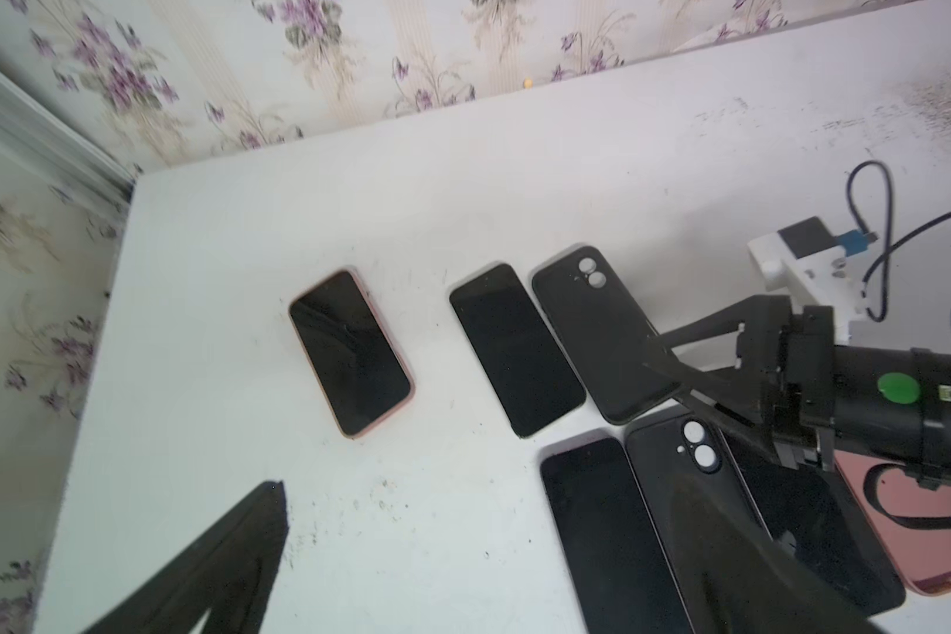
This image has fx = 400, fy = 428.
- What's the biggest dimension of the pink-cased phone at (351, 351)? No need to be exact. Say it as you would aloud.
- Fifteen centimetres.
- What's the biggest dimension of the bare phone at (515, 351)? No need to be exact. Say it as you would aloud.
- Fifteen centimetres.
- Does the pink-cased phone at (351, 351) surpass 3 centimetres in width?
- Yes.
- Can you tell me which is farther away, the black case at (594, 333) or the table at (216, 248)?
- The table.
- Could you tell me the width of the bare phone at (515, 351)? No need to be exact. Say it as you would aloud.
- Seven centimetres.
